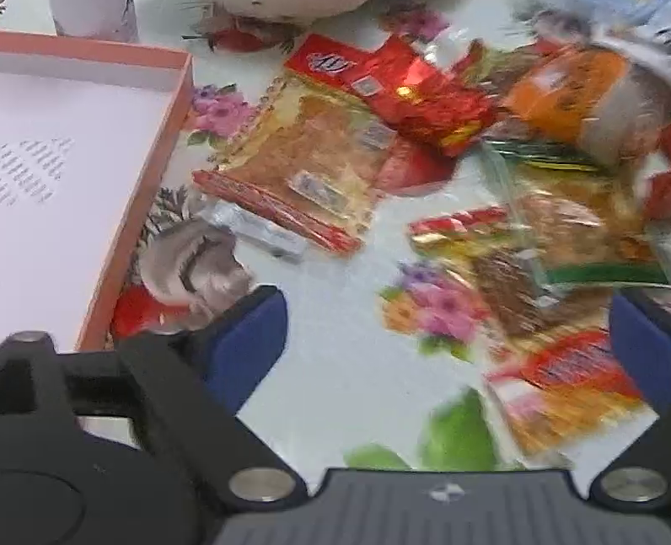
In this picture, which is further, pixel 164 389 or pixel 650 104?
pixel 650 104

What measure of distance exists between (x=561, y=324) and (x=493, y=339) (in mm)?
39

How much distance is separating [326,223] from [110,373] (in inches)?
10.02

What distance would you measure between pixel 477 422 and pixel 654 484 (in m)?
0.230

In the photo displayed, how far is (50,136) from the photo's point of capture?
364 mm

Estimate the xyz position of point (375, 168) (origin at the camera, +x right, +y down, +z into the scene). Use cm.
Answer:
(2.4, -6.1, 37.0)

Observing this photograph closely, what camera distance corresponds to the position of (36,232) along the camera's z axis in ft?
1.061

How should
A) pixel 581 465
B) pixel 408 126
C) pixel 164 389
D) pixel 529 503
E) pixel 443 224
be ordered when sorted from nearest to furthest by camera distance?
pixel 529 503, pixel 164 389, pixel 581 465, pixel 443 224, pixel 408 126

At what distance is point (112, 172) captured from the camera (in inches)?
13.85

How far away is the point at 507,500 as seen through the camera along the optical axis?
2.41 inches

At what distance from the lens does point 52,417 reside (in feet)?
0.262

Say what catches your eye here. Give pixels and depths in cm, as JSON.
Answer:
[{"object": "long red-orange packet", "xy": [561, 381], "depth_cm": 29.5}]

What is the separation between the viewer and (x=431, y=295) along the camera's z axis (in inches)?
12.77

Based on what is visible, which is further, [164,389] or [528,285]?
[528,285]

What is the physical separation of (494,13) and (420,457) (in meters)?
0.372

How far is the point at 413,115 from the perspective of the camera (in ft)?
1.235

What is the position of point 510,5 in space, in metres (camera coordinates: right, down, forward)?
(0.146, -0.226, 0.486)

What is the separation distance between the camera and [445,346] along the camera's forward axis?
1.012 feet
